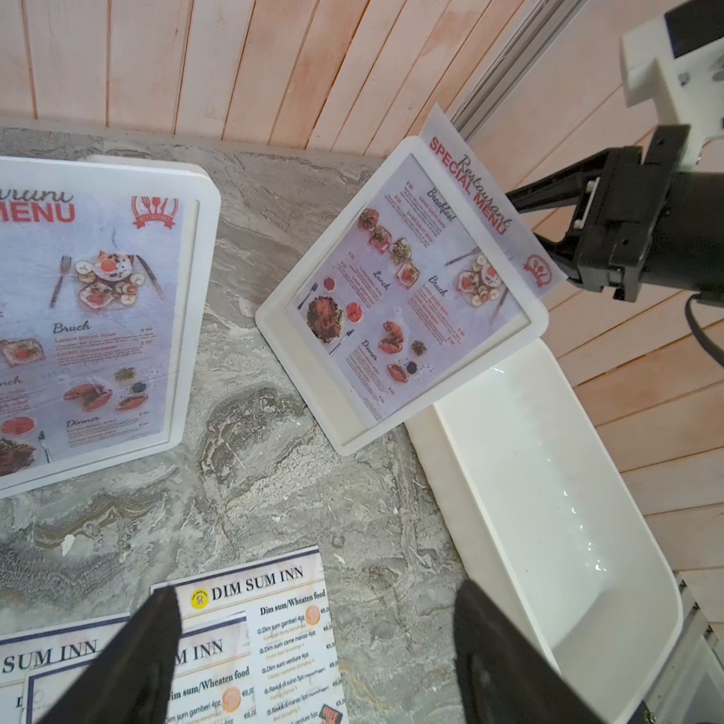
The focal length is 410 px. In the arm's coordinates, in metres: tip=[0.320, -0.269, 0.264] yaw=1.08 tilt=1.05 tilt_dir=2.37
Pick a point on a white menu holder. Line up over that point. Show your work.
White menu holder: pixel (352, 418)
Spot straight below the gripper: (164, 612)
Error right in the image ~ 0.136 m
Error up in the image ~ 0.148 m
Image right, in the arm's axes = (cos(yaw), sin(yaw)) = (cos(1.08), sin(1.08)) = (0.471, 0.882)
Image up, in the arm's axes = (-sin(yaw), cos(yaw)) = (-0.882, 0.471)
Move = error right * image right + error up * image up = 0.136 * (0.471, 0.882) + 0.148 * (-0.882, 0.471) = (-0.066, 0.190) m
Goal = tip + move = (0.320, -0.269) + (-0.066, 0.190) = (0.254, -0.079) m
Length of the move = sqrt((-0.066)**2 + 0.190**2) = 0.201 m
Lined up to begin with (within 0.02 m)? 0.201 >= 0.02, so no
